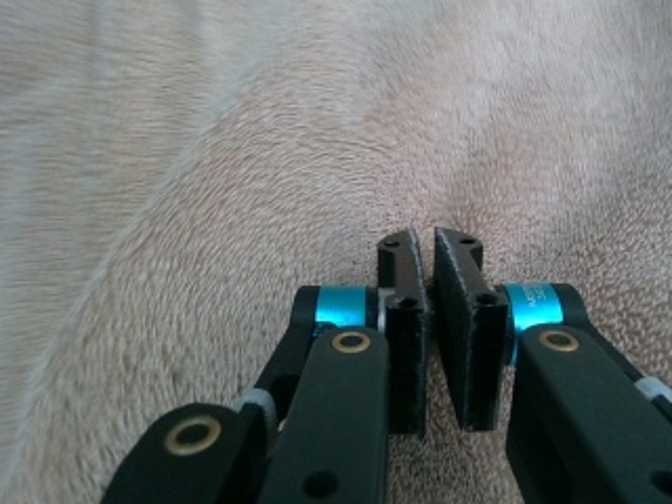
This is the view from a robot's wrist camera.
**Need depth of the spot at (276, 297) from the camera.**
14.1 centimeters

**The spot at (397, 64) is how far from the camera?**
17.3 centimeters

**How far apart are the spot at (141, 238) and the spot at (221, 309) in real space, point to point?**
3.6 centimeters

